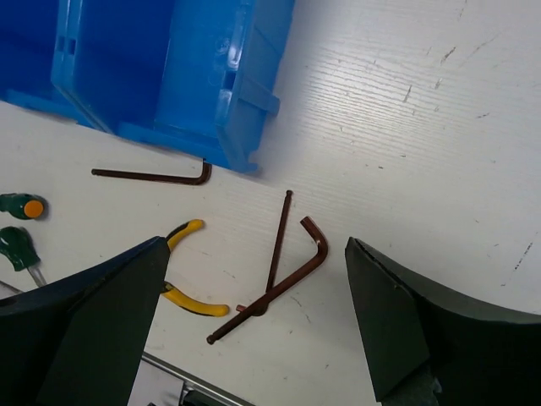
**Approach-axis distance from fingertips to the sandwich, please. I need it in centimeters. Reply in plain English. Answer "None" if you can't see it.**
None

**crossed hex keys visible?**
yes

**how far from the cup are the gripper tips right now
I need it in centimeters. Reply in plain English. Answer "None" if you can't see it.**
None

